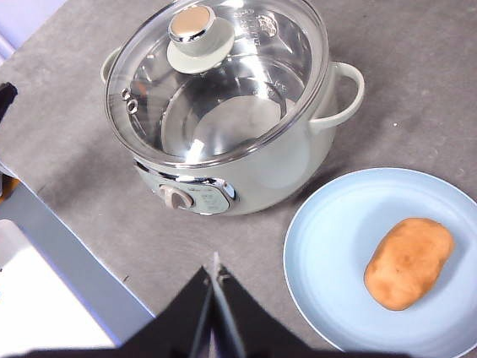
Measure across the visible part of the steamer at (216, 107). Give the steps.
Physical size ≈ 23.5 cm
Edge pixels: (135, 165), (326, 31)
Apparent size = √((326 - 135)² + (165 - 31)²) = 233 px
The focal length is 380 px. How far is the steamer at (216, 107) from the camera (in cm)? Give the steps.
Distance = focal length × physical size / apparent size = 380 × 23.5 / 233 = 38.3 cm
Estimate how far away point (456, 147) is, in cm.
42.2
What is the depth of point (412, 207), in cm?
40.2
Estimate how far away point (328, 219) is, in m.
0.423
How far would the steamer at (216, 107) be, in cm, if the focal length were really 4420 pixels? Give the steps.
Distance = focal length × physical size / apparent size = 4420 × 23.5 / 233 = 445.8 cm
